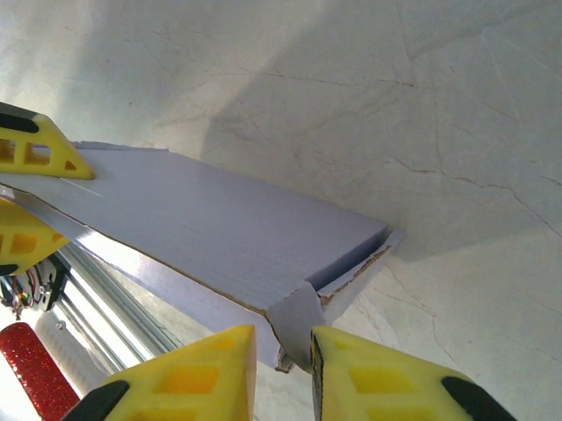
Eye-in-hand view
Is it the case that pixel [341, 123] lies farther from the camera than pixel [241, 100]? Write 1 for yes and 0 for no. 0
Is it the case that pixel [100, 38] lies farther from the camera than pixel [467, 361]? Write 1 for yes and 0 for no. 1
Is it the case that pixel [293, 287] lies farther from the camera than pixel [547, 28]? Write 1 for yes and 0 for no. 0
Report the point-to-point distance between pixel [293, 287] and pixel [341, 123]. (in centimeters) A rough figure will do. roughly 16 centimetres
Would you say pixel [242, 397] sits under 3.1 centimetres away from the camera? Write 1 for yes and 0 for no. 0
How far is pixel [241, 100] located from pixel [242, 397] in centimeters? A rough figure will do. It comes to 25 centimetres.
Estimate the distance that separates pixel [100, 38] and pixel [467, 361]. (in centimeters) A rough figure will do. Around 44 centimetres, point to point.
